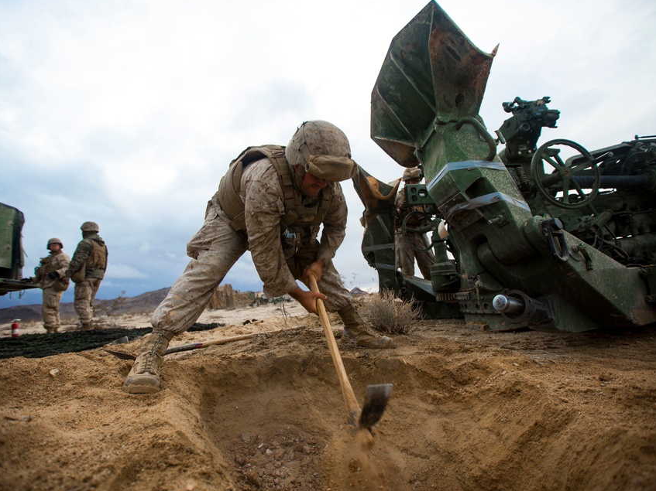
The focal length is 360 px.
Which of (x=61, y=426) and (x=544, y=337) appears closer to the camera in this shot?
(x=61, y=426)

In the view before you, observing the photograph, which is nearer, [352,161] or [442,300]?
[352,161]

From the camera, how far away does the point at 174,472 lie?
4.03ft

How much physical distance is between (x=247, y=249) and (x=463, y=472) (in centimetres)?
202

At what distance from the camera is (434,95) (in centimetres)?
317

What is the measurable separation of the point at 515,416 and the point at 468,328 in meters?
1.95

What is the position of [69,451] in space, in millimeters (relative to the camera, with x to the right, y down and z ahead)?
(-910, 727, 1230)

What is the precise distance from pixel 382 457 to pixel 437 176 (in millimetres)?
2225

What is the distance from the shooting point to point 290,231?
2.71 m

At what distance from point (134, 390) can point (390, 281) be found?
3677 millimetres

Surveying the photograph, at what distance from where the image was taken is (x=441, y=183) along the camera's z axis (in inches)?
119

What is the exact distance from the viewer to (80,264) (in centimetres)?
666

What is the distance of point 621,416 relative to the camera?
1.31 m

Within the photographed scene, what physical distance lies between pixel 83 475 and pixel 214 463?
438mm

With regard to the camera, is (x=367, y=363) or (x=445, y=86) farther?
(x=445, y=86)

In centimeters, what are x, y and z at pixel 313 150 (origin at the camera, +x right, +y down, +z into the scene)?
(-10, -61, 230)

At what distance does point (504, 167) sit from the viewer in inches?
116

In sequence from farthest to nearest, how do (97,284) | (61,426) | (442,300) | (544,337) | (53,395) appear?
(97,284) > (442,300) > (544,337) > (53,395) > (61,426)

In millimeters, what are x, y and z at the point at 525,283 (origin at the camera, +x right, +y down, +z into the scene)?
(1525, 294, 2778)

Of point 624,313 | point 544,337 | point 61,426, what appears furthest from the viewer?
point 544,337

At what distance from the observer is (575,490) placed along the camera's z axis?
1.21m

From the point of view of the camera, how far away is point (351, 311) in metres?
3.16

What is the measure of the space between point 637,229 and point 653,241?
0.19 m
